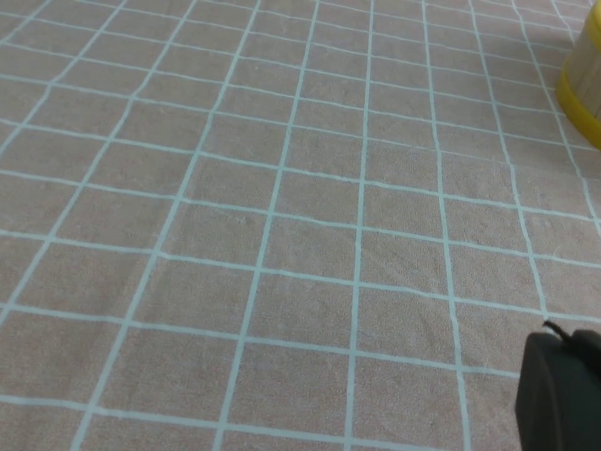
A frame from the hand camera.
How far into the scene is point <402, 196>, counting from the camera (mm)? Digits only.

333

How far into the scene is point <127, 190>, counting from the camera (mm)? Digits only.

308

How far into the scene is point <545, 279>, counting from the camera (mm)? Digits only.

299

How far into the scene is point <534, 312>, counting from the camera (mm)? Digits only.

281

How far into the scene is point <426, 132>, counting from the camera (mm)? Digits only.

385

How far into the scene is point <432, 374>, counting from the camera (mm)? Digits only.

248

